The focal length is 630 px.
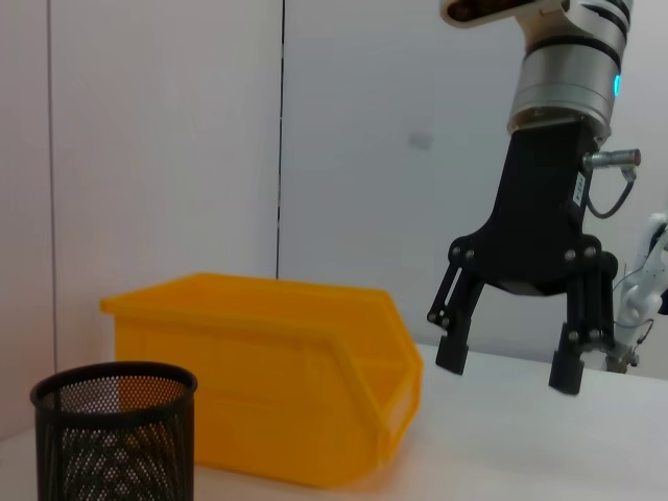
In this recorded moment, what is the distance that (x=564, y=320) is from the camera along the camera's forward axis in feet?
2.536

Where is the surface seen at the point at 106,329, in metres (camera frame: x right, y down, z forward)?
(-0.206, 0.071, 0.598)

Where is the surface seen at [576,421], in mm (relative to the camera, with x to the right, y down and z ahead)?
(224, 151, 578)

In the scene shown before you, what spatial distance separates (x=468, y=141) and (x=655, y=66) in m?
1.688

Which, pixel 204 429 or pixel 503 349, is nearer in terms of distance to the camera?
pixel 204 429

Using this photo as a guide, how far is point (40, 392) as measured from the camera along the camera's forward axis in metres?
0.329

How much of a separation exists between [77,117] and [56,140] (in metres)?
0.031

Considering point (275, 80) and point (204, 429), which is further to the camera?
point (275, 80)

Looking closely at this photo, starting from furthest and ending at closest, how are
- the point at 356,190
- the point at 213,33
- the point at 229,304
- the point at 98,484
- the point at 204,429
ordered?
the point at 356,190, the point at 213,33, the point at 229,304, the point at 204,429, the point at 98,484

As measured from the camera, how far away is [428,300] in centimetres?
82.9

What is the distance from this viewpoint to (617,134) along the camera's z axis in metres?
2.173

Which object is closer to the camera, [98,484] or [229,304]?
[98,484]

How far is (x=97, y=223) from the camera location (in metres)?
0.577

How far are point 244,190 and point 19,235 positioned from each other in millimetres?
343

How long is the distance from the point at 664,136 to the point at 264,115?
1.766 metres

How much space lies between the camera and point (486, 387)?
2.163 ft

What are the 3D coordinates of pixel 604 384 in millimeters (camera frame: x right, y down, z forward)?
(295, 140, 682)

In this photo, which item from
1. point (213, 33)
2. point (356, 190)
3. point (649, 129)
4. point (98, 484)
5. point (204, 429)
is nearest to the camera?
point (98, 484)

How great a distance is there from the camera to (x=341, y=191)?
0.861 meters

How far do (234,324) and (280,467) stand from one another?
4.15 inches

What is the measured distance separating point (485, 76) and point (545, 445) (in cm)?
45.6

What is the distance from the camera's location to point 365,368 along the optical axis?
21.06 inches

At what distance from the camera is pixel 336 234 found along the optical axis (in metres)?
0.869
